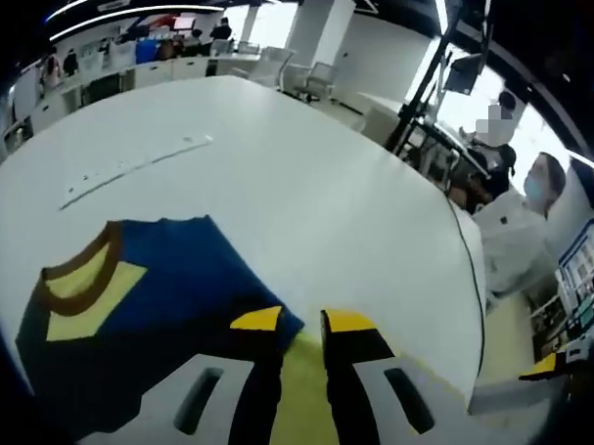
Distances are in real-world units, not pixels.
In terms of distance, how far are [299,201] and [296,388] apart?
8.64 inches

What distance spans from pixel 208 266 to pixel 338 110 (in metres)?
4.486

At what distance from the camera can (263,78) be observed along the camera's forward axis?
1714mm

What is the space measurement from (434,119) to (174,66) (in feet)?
7.107

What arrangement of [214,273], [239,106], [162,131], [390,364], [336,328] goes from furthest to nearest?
[239,106], [162,131], [214,273], [336,328], [390,364]

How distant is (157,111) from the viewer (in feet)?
1.238

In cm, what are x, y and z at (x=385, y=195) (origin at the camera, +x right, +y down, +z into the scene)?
(16.3, -5.1, 35.9)

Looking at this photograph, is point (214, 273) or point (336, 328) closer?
point (336, 328)

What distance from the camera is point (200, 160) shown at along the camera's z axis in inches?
11.14

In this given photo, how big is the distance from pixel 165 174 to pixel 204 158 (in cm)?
6.8

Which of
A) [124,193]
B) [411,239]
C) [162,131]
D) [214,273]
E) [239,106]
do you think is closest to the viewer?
[214,273]

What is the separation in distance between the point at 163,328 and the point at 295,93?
360.4 cm

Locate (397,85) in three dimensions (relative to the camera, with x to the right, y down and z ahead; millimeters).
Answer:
(2100, -2886, 3286)

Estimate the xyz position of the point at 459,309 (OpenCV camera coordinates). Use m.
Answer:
(0.239, 0.130, 0.216)

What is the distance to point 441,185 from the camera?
1620 millimetres

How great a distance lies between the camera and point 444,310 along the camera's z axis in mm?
211

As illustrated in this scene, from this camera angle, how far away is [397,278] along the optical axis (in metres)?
0.231

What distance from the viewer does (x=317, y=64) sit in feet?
8.887

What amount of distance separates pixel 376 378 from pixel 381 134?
2220mm

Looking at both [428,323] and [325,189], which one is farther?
[325,189]

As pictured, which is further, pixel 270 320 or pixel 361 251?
pixel 361 251

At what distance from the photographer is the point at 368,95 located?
1828 millimetres

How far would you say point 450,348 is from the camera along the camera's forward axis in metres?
0.171
